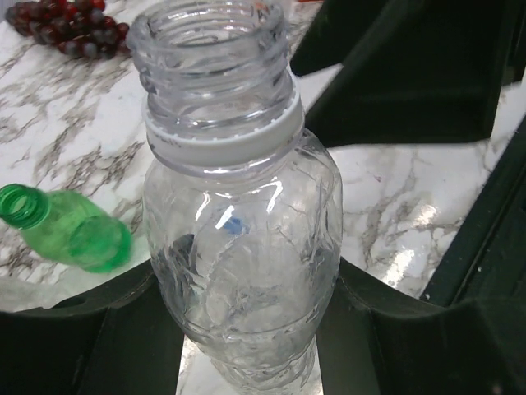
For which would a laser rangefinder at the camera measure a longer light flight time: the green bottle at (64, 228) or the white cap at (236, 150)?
the green bottle

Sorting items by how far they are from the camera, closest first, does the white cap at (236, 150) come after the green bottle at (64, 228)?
no

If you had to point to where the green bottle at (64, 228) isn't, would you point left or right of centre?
right

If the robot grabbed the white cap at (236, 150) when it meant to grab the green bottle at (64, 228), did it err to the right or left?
right

